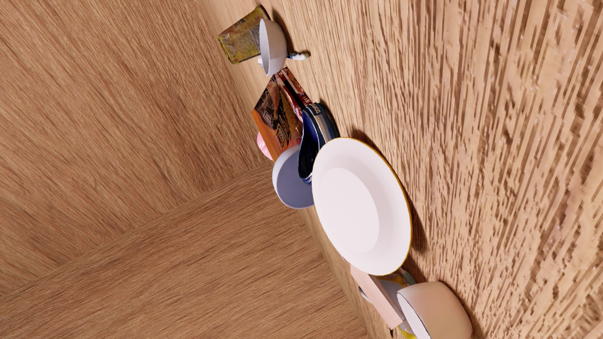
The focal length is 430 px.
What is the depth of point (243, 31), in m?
0.868
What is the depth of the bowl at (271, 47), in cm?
83.0
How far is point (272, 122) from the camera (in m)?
1.011
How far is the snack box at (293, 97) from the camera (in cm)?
93.9
